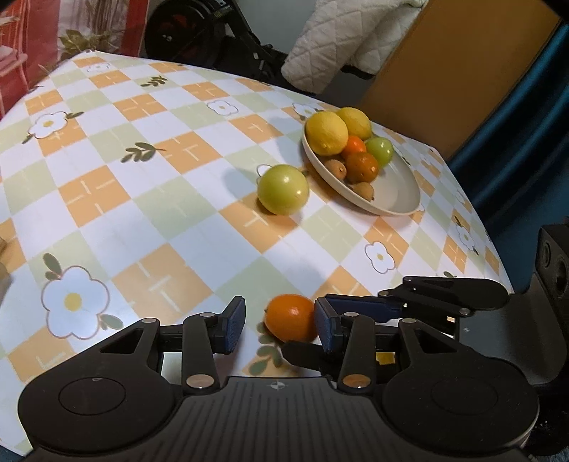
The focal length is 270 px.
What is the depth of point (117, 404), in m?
0.04
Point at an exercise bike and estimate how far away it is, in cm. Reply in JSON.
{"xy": [199, 36], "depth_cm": 86.7}
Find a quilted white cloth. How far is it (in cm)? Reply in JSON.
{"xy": [341, 46], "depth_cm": 62.7}
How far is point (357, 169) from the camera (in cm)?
30.1
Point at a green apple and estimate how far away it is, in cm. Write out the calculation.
Location: (283, 184)
Opposite edges: (256, 190), (309, 190)
Apparent size = 309 - 256 = 53 px
Actual size ≈ 4.8 cm
Depth = focal length · actual size / apparent size = 270 · 4.8 / 53 = 24.5 cm
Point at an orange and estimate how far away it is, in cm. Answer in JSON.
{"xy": [292, 317], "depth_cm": 16.4}
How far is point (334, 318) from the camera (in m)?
0.12
